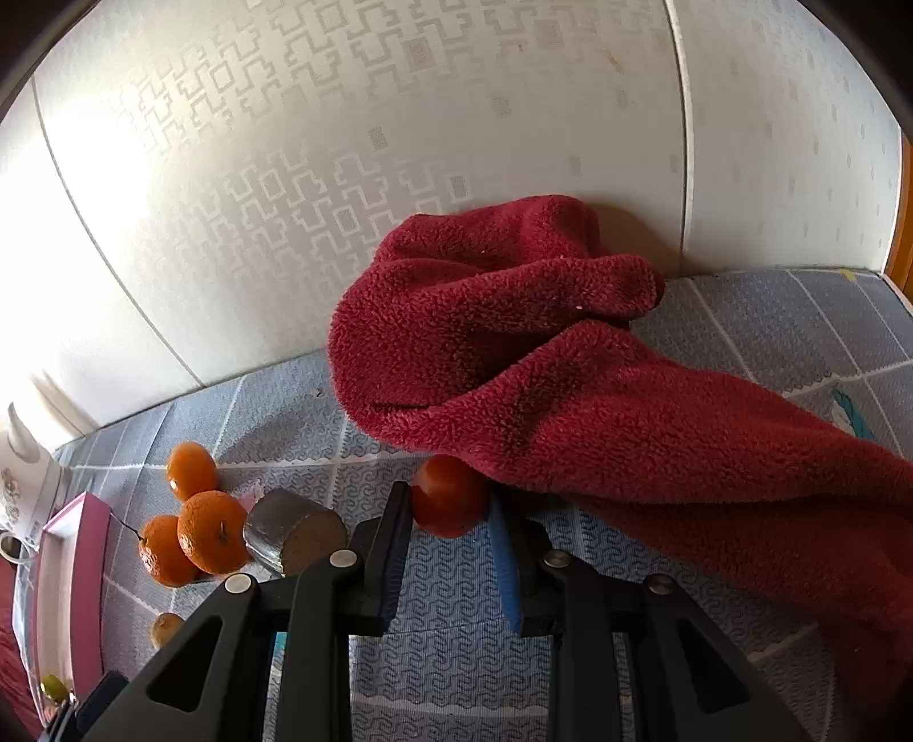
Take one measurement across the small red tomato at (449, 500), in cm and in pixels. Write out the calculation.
True size ≈ 2.7 cm
Edges: (413, 476), (481, 521)
Apparent size = √((481 - 413)² + (521 - 476)²) = 82 px
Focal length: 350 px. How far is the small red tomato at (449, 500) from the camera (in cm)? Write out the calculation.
Distance = focal length × true size / apparent size = 350 × 2.7 / 82 = 11.5 cm
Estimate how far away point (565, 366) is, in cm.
10.1
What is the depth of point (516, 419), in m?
0.096
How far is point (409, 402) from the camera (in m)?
0.114
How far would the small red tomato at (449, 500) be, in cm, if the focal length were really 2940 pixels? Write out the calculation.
Distance = focal length × true size / apparent size = 2940 × 2.7 / 82 = 96.8 cm
